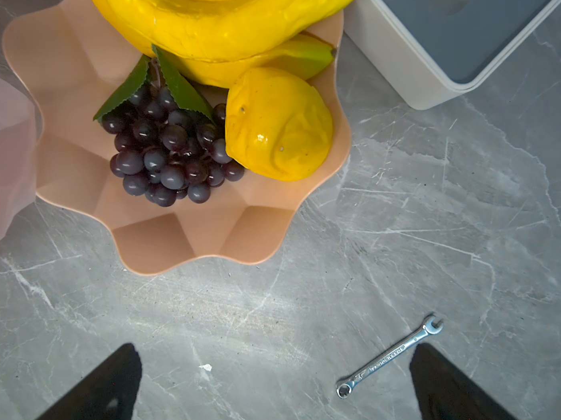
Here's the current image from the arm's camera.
the lemon at (277, 126) grip opening	7.5 centimetres.
the white-grey box at (443, 34) or the lemon at (277, 126) nearer camera	The lemon.
